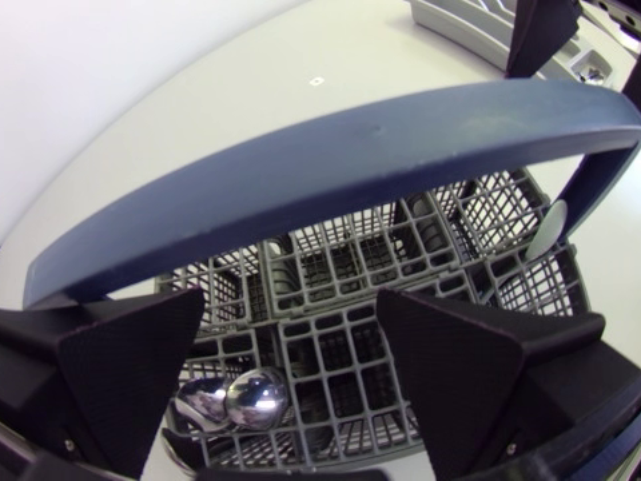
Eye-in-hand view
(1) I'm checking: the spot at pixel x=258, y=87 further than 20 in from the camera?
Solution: No
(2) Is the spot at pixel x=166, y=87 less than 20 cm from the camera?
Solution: No
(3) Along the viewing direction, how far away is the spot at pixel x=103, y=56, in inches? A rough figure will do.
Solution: 14 in
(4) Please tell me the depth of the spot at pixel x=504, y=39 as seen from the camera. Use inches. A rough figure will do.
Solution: 13 in
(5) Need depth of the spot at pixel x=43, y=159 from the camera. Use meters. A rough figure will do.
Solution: 0.38 m
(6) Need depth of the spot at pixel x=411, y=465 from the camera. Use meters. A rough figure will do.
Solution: 0.18 m
